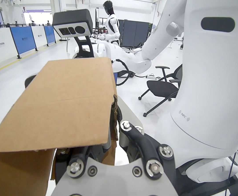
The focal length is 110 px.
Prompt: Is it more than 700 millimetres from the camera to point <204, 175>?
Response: No.

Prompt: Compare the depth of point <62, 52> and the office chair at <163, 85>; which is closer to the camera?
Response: office chair at <163, 85>

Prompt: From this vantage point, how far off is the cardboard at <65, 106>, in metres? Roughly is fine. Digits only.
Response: 0.07

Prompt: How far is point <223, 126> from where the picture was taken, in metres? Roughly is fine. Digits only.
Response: 0.24

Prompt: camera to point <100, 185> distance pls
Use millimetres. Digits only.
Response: 53

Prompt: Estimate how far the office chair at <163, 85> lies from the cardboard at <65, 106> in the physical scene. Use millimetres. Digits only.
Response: 1710

